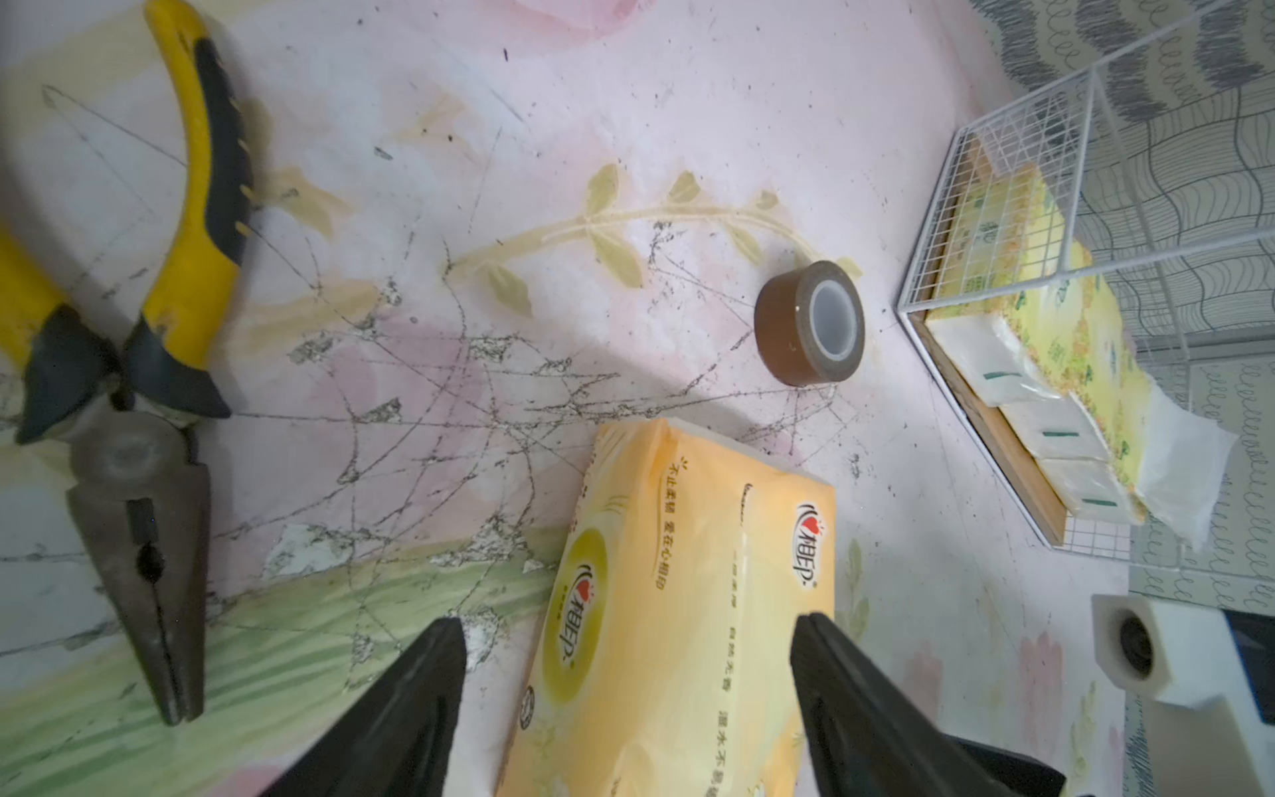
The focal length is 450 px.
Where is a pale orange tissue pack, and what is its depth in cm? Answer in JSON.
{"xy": [657, 709], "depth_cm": 11.7}
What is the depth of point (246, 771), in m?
0.116
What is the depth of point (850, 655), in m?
0.079
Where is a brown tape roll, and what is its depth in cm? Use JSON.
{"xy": [807, 313], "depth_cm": 21.0}
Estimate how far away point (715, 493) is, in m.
0.138
